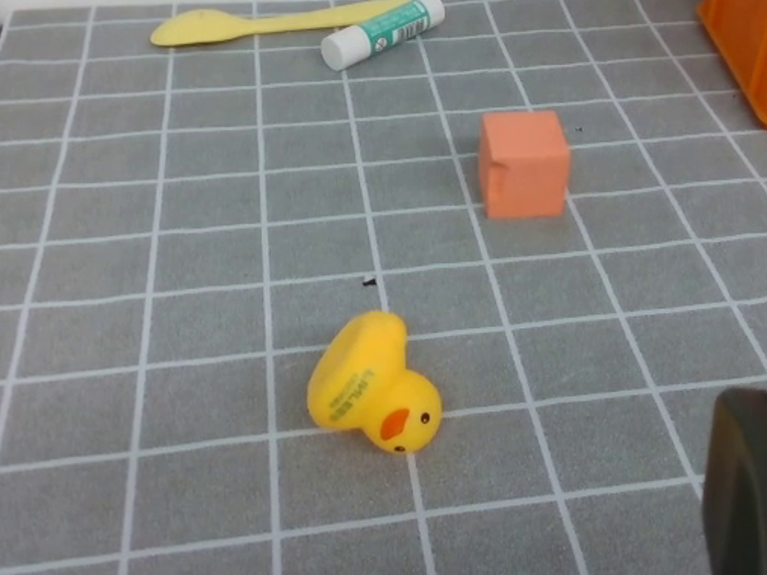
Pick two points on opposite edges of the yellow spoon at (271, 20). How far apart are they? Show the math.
Real size: about 14.5 cm
Edge pixels: (154, 31), (390, 9)
Size in the image = sqrt((390 - 154)^2 + (31 - 9)^2) = 237 px
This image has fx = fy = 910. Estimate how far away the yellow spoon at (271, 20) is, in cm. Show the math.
Depth = focal length * real size / size in the image = 910 * 14.5 / 237 = 55.7 cm
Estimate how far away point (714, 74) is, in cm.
53.8
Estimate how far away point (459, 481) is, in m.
0.329
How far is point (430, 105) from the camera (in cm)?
51.2
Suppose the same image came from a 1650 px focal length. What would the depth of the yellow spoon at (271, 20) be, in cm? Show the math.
Depth = focal length * real size / size in the image = 1650 * 14.5 / 237 = 100.9 cm
